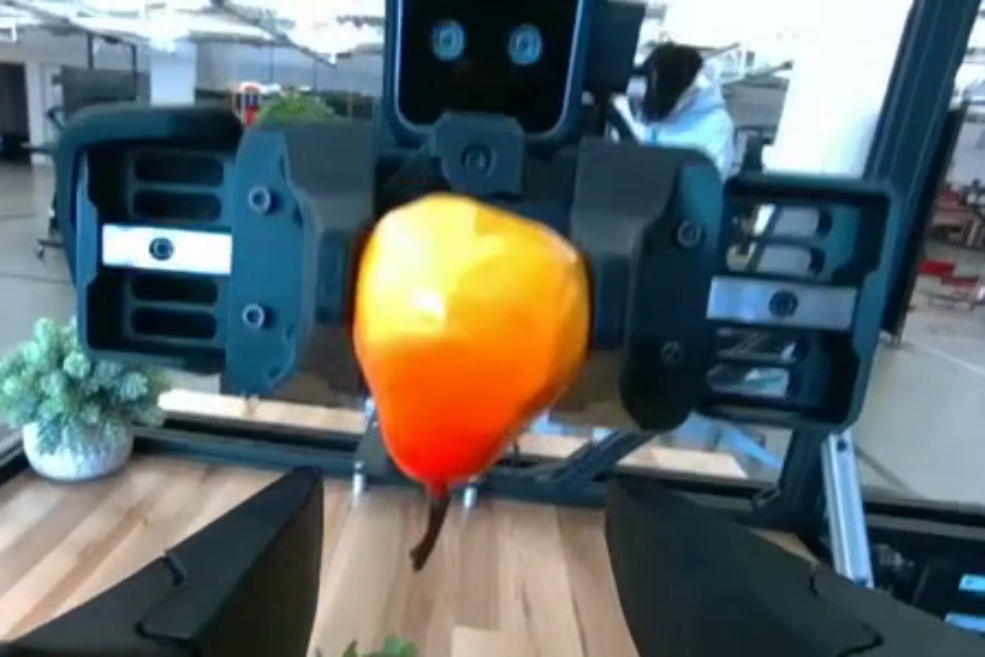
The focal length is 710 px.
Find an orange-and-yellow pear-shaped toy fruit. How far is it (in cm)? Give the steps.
Location: (473, 312)
Endpoints: (372, 395), (588, 336)
Apparent size = sqrt((588 - 372)^2 + (395 - 336)^2) = 224 px
True size: about 2.9 cm
Distance from the camera = focal length * true size / apparent size = 710 * 2.9 / 224 = 9.2 cm
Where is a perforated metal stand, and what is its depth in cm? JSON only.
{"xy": [852, 524], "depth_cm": 58.9}
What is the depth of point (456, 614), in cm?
51.2
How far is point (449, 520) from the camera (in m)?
0.646
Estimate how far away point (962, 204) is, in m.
4.512
